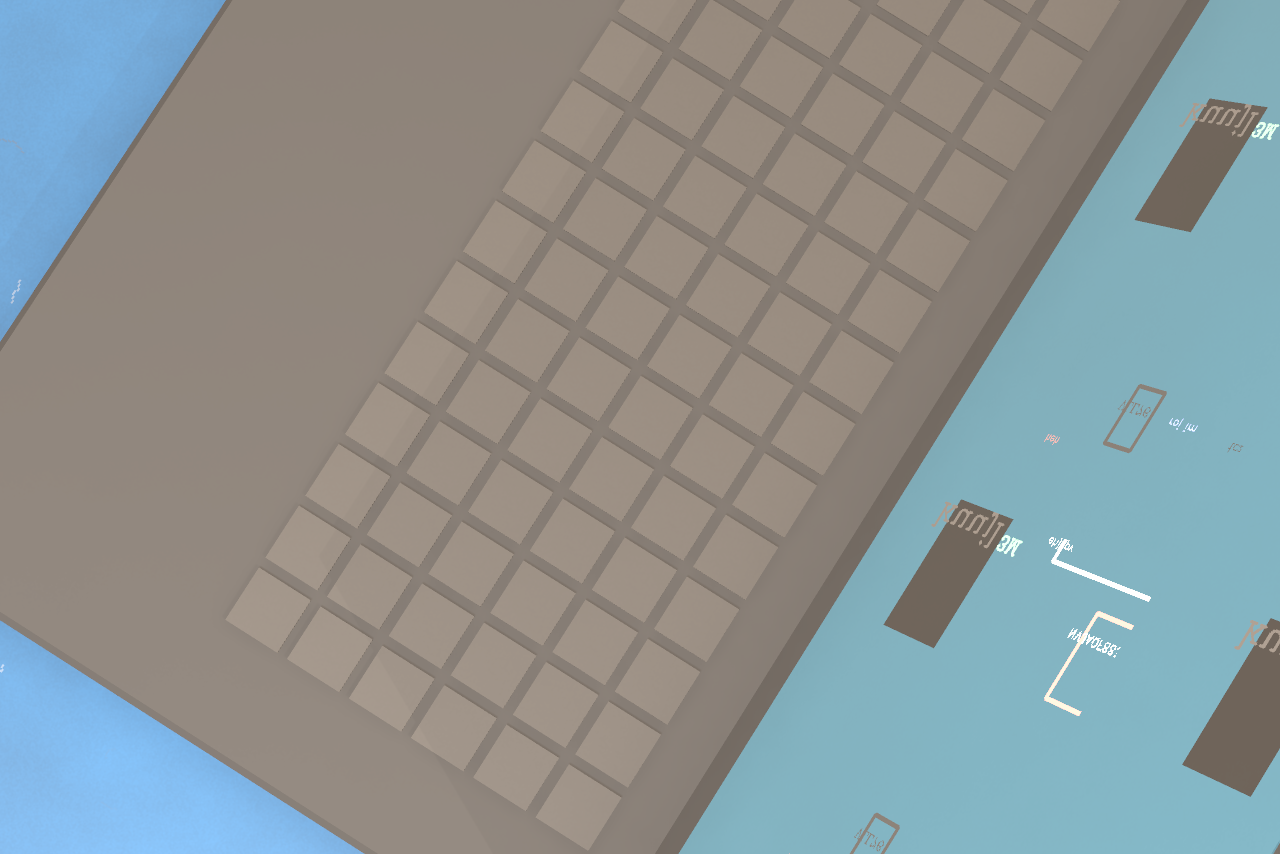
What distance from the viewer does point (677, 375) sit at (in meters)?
0.779

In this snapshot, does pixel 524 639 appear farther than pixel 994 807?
Yes

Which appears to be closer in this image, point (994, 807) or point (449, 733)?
point (994, 807)

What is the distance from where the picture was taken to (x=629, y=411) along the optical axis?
0.778m

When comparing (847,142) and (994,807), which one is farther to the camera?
(847,142)

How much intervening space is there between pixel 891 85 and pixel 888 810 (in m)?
0.199

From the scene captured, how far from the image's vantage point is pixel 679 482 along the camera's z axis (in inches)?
30.58

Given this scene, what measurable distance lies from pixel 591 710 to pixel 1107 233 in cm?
18.0

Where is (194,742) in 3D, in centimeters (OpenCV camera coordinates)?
(-11.5, 8.1, 77.1)

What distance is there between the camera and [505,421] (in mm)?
778

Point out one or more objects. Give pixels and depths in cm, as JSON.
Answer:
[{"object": "laptop", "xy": [683, 424], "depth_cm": 77.9}]

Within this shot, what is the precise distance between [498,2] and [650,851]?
22.6cm

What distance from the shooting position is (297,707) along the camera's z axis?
2.527 feet

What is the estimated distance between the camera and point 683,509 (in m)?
0.775

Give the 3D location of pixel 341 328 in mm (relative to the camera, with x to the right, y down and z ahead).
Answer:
(-78, -26, 782)

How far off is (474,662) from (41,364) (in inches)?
5.42

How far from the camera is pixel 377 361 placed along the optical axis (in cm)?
78.1

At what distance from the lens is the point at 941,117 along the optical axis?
2.581 ft
